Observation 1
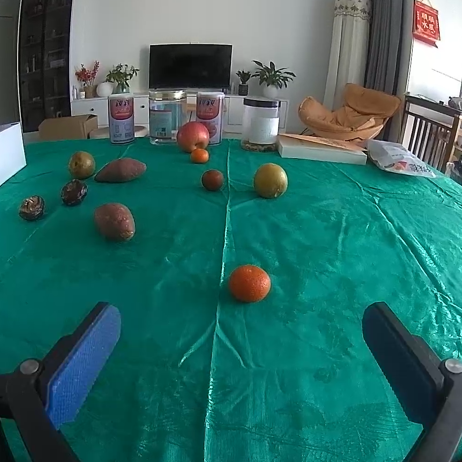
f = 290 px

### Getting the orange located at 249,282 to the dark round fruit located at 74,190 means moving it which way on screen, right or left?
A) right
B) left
B)

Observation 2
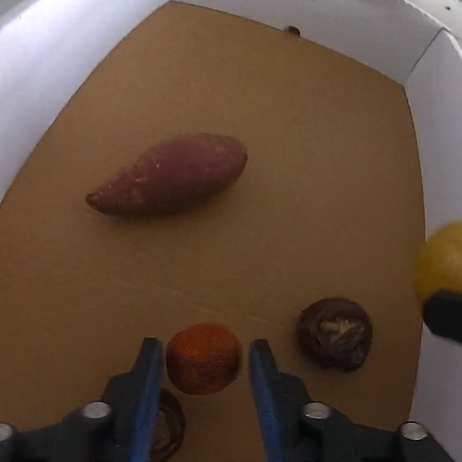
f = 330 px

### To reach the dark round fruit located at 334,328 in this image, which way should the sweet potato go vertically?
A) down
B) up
A)

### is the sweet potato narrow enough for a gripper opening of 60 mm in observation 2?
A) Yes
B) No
A)

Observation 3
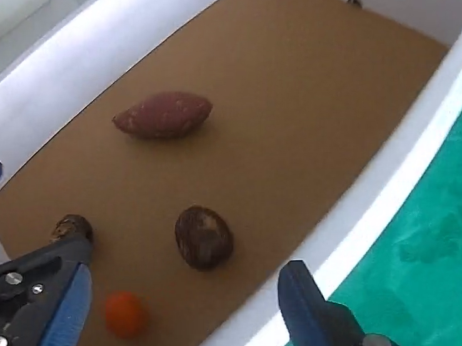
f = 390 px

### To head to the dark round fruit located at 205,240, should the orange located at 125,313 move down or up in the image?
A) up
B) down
A)

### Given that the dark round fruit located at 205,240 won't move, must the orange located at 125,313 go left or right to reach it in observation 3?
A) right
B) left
A)

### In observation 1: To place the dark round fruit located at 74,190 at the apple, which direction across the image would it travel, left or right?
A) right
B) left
A)

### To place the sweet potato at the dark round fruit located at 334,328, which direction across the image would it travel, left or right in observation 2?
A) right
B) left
A)

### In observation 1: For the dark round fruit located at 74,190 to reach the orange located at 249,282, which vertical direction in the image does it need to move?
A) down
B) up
A)

